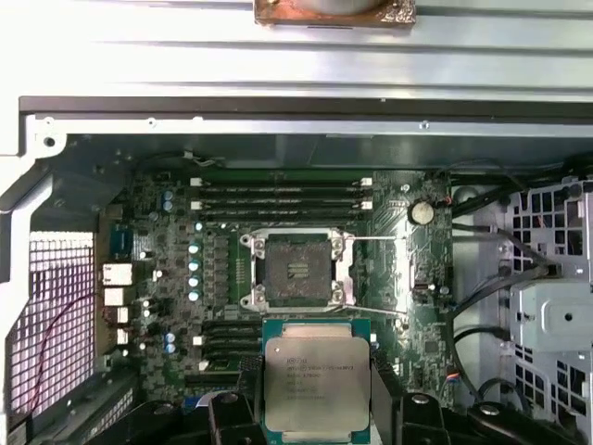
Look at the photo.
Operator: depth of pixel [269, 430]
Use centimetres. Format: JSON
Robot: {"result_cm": 14.9}
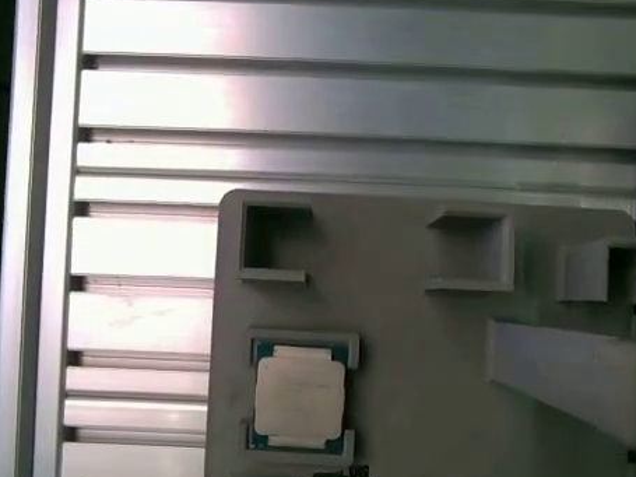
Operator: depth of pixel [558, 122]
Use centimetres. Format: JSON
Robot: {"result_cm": 30.4}
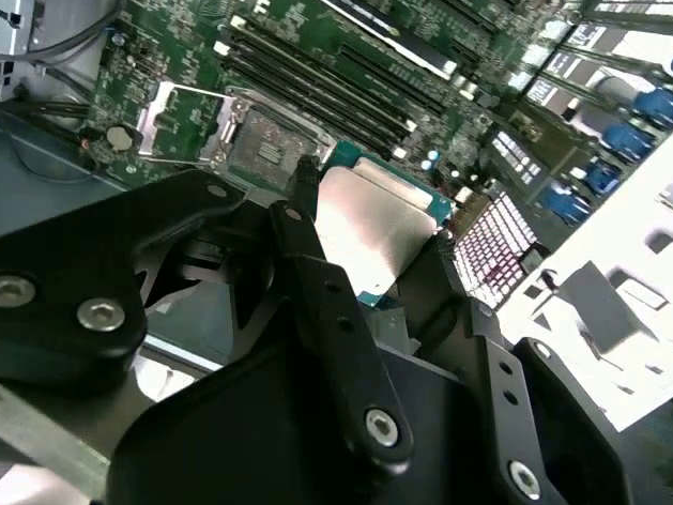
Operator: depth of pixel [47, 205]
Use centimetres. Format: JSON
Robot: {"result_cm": 30.3}
